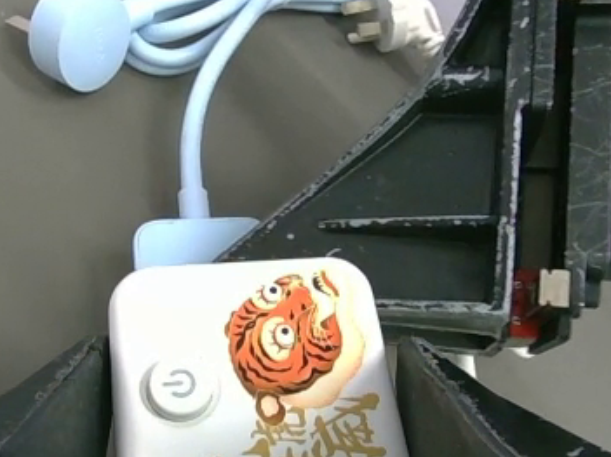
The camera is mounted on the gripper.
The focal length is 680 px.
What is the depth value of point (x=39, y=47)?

23.3 cm

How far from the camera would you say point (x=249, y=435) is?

12.7 cm

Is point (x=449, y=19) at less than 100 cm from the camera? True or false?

true

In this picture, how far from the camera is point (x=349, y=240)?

18.5 cm

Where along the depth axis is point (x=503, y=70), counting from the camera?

17.9 cm

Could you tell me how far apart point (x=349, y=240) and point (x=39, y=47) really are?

13.3 cm

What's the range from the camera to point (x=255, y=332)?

13.6 cm

